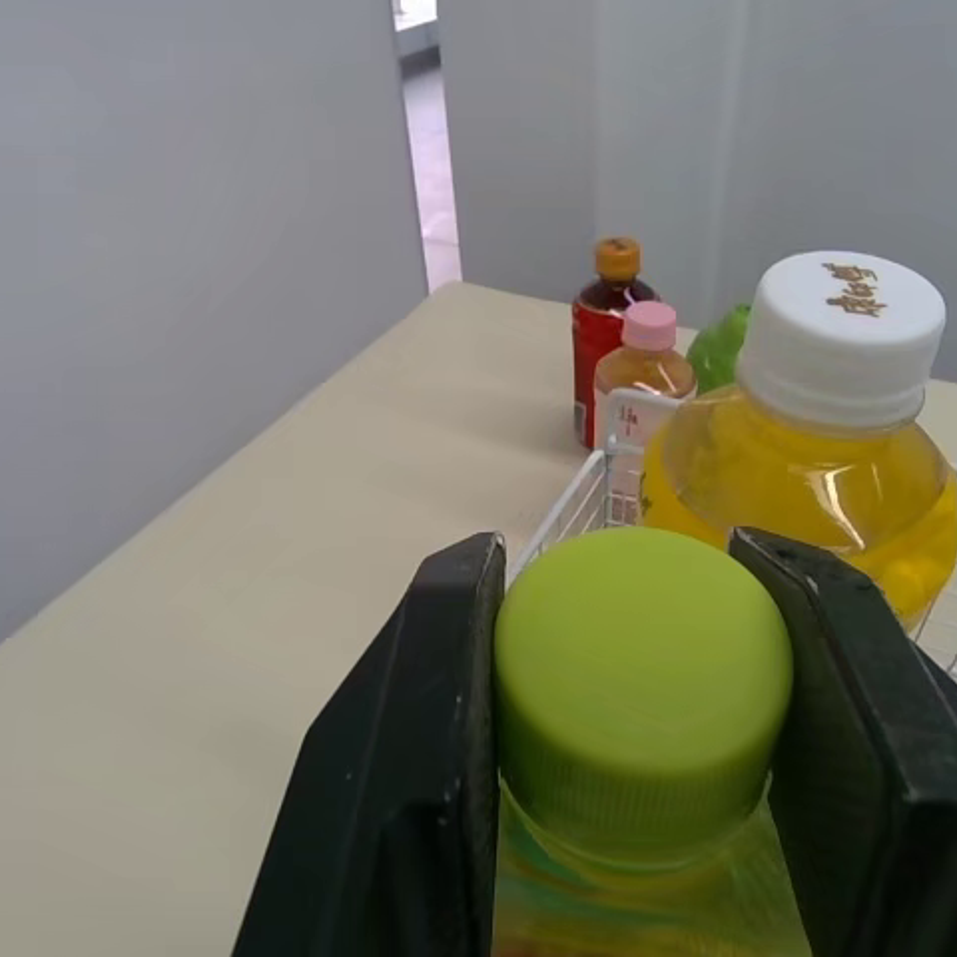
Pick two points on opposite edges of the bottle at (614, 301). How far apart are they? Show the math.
Physical span ≈ 12.1 cm
Edges: (574, 404), (637, 244)
Span in pixels = √((637 - 574)² + (404 - 244)²) = 172 px
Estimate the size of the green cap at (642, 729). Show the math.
Physical span ≈ 3.4 cm
Edges: (642, 529), (642, 860)
Span in pixels = 860 - 529 = 331 px
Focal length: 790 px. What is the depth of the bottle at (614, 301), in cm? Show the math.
Depth = focal length × physical span / span in pixels = 790 × 12.1 / 172 = 55.6 cm
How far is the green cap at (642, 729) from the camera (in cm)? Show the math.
Depth = focal length × physical span / span in pixels = 790 × 3.4 / 331 = 8.1 cm
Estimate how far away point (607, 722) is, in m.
0.070
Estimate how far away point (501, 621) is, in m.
0.079
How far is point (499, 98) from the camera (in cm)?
83.2
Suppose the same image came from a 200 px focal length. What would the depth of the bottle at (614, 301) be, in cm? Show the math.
Depth = focal length × physical span / span in pixels = 200 × 12.1 / 172 = 14.1 cm
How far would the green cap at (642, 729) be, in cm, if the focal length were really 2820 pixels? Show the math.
Depth = focal length × physical span / span in pixels = 2820 × 3.4 / 331 = 29.0 cm
